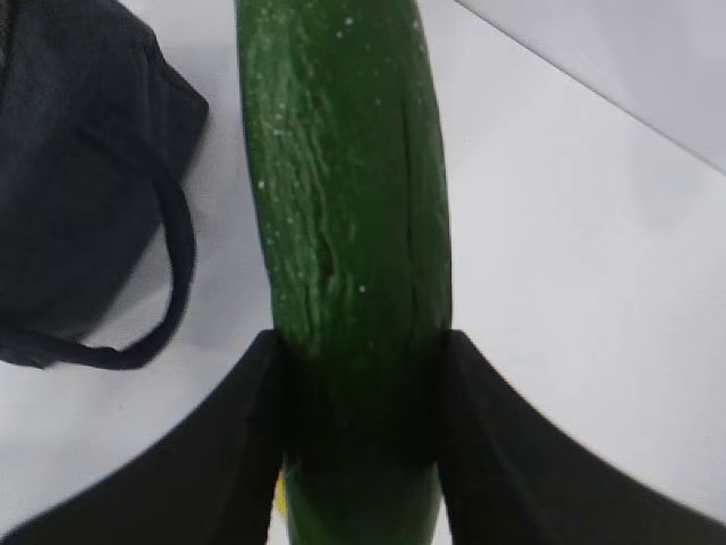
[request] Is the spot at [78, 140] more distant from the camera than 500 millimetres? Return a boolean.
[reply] false
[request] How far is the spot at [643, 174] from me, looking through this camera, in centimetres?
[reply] 36.8
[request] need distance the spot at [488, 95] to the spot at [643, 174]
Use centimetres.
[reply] 11.6
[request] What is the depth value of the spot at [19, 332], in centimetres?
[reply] 30.5
